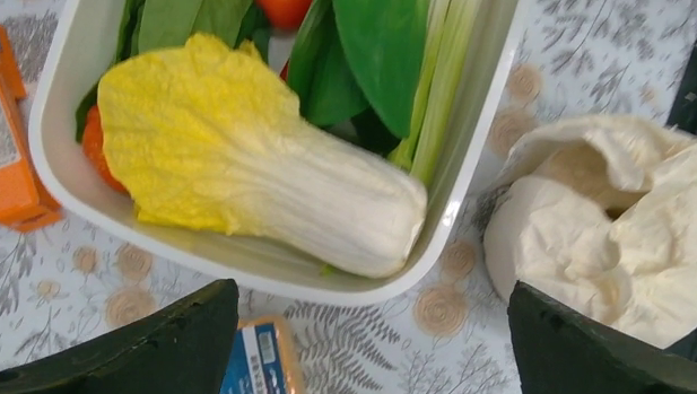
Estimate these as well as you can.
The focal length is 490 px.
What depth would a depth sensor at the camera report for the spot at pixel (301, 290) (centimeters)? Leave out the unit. 29.0
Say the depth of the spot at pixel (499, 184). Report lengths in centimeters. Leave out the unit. 34.0
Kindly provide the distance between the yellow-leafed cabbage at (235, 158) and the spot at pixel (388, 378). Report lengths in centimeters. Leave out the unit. 19.7
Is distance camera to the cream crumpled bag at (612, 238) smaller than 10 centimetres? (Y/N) N
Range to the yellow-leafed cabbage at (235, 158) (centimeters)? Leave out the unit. 29.2
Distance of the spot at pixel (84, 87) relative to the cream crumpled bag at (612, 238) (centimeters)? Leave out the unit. 34.3
